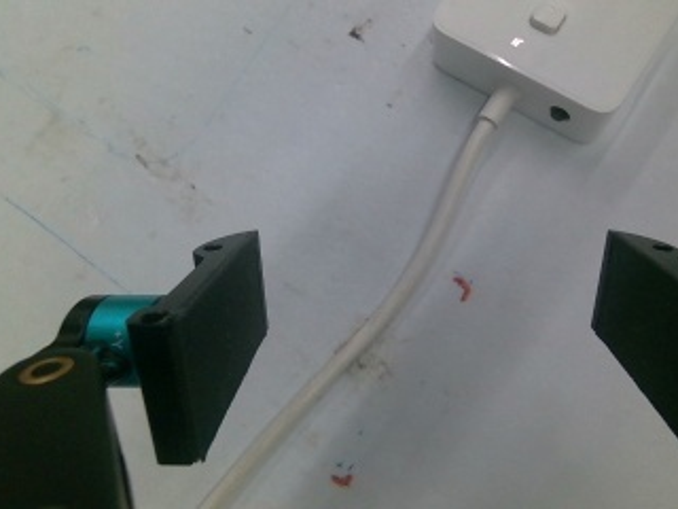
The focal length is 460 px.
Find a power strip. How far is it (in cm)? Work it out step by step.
Location: (568, 49)
Edge pixels: (445, 71), (645, 71)
Span in pixels = 645 - 445 = 200 px
True span ≈ 8.2 cm
Distance from the camera = focal length * true span / span in pixels = 460 * 8.2 / 200 = 18.9 cm
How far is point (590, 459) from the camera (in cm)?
18.0
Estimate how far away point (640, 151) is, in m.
0.20
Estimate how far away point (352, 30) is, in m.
0.23
